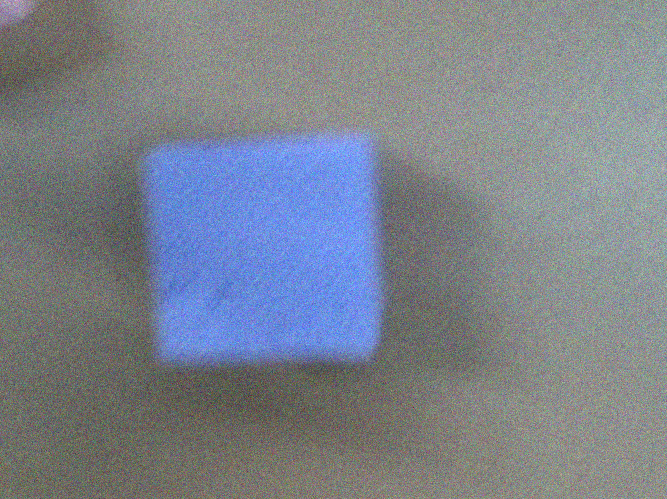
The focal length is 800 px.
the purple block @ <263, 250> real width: 0.063 m.
